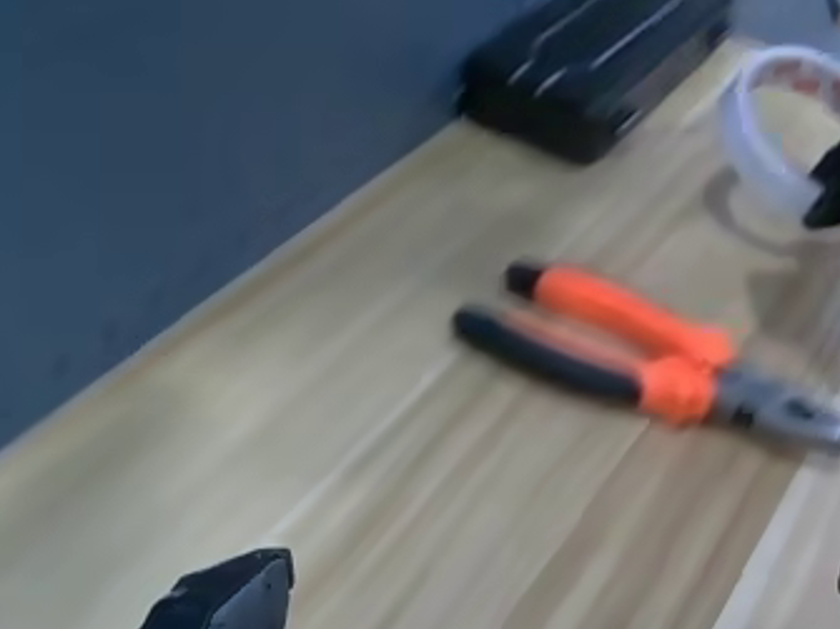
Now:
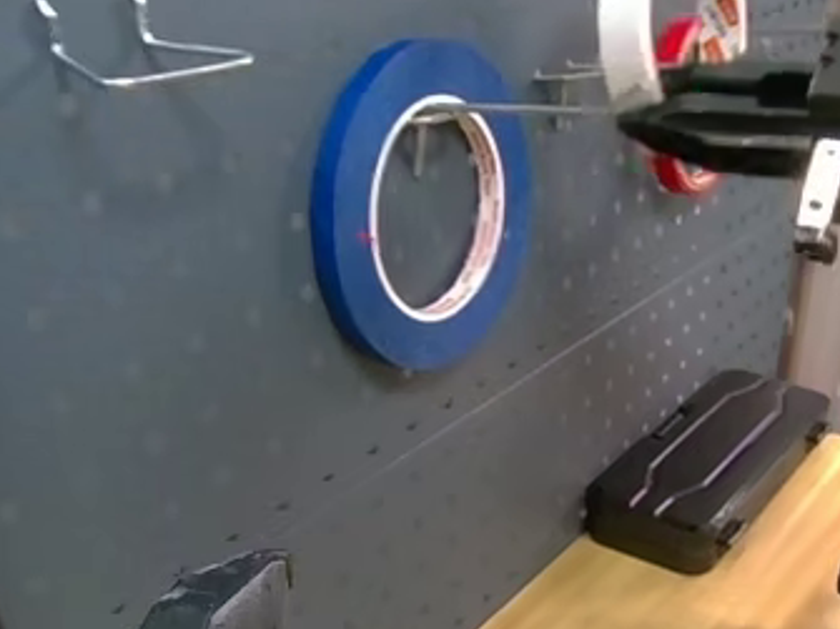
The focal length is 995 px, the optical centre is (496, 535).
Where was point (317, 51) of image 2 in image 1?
out of view
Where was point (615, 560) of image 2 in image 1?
[494, 142]
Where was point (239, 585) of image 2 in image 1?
on the gripper
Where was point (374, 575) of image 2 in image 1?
[215, 94]
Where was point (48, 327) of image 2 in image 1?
out of view
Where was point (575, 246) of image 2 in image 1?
out of view
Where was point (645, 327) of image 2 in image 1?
out of view
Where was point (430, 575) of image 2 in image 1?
[282, 115]
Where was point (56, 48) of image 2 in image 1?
out of view
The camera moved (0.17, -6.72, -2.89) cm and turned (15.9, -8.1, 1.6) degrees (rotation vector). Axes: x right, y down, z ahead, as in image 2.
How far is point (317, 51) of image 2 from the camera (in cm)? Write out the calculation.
In image 1: out of view, so can't triangulate
Depth ≈ 30.9 cm
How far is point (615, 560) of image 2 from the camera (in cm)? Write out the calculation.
In image 1: (494, 142)
Lens distortion: small
Without the rotation = (494, 142) rotated by (-15.9, 8.1, -1.6) degrees = (625, 433)
Disparity in y = 433 − 560 = -127 px
Pixels from centre = 433 − 535 = -102 px
Depth = (focal length × move down − pixels from centre × move ahead) ÷ disparity = (995 × (-6.72) − (-102) × (-2.89)) ÷ (-127) = (-6686.4 − 294.78) ÷ (-127) = -6981.18 ÷ (-127) = 55.0 cm
